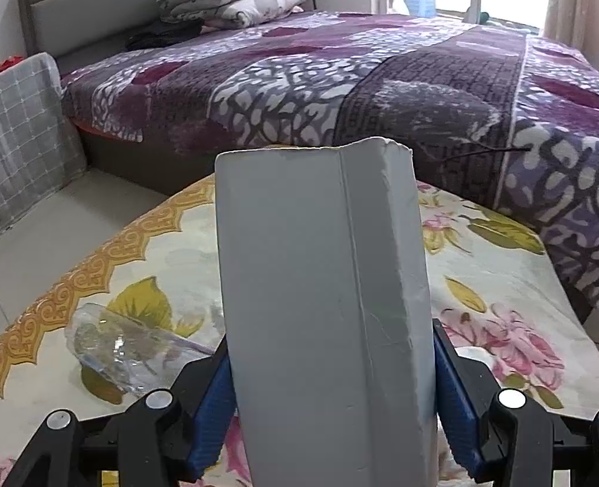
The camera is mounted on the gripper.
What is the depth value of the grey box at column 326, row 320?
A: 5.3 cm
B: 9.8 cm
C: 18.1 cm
B: 9.8 cm
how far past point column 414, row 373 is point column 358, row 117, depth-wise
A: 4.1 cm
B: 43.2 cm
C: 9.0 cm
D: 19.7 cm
B: 43.2 cm
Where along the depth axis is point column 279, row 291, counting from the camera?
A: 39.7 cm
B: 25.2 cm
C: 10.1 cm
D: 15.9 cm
C: 10.1 cm
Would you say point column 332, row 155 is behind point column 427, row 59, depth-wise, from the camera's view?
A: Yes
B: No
B: No
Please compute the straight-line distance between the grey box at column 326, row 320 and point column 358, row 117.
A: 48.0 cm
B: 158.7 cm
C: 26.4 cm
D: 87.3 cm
A: 48.0 cm
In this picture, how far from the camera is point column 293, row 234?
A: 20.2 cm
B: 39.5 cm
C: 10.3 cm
C: 10.3 cm
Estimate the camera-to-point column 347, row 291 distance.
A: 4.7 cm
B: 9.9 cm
B: 9.9 cm
